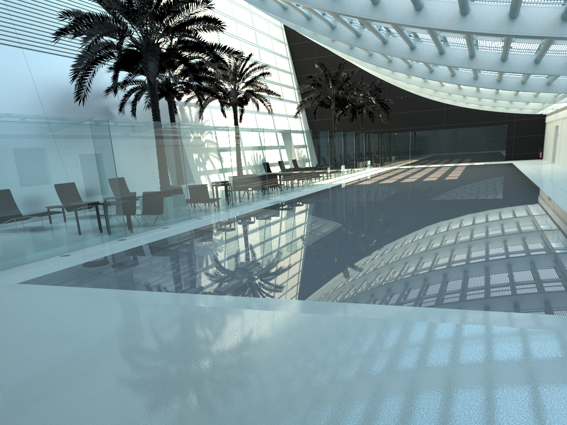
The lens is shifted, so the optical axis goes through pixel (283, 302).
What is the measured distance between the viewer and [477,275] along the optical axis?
6.52 meters

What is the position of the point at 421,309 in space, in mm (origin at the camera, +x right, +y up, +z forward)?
(1510, -81, 5296)

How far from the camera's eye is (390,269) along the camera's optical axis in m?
7.10

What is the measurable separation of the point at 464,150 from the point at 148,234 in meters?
32.6

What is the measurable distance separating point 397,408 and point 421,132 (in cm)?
3903

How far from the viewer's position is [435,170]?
31.6m

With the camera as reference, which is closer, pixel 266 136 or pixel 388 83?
pixel 266 136

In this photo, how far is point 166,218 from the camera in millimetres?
12936

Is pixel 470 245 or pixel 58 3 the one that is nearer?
pixel 470 245

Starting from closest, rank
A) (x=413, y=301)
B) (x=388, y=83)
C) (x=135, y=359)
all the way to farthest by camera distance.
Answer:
(x=135, y=359) → (x=413, y=301) → (x=388, y=83)

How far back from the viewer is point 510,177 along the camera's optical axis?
72.5 feet

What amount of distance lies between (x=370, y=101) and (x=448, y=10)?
27894 millimetres

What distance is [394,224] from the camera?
36.6ft

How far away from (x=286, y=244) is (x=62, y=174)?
4708 mm

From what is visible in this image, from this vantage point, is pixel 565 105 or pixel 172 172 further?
pixel 565 105

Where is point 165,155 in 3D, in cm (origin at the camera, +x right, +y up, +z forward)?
(-311, 389, 1276)

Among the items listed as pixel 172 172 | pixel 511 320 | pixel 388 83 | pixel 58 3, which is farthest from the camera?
pixel 388 83

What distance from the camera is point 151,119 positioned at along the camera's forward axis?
22.6 metres

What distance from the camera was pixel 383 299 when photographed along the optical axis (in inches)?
226

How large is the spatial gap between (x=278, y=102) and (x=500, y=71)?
2438cm

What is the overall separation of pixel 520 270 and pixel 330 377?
4196mm

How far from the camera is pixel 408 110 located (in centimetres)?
3929

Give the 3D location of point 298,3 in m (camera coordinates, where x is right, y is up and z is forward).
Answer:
(0.35, 6.94, 11.19)
